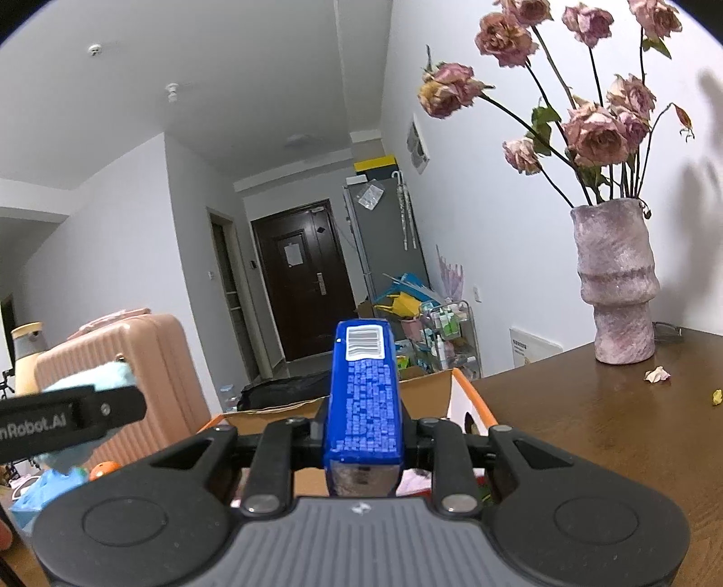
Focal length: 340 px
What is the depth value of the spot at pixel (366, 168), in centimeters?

293.5 centimeters

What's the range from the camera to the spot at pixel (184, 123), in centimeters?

229.9 centimeters

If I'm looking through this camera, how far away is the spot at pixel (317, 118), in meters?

3.079 meters

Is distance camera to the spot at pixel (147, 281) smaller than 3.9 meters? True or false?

true

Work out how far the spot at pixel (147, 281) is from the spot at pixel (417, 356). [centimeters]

235.4 centimeters

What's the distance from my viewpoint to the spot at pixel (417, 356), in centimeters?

259.1 centimeters

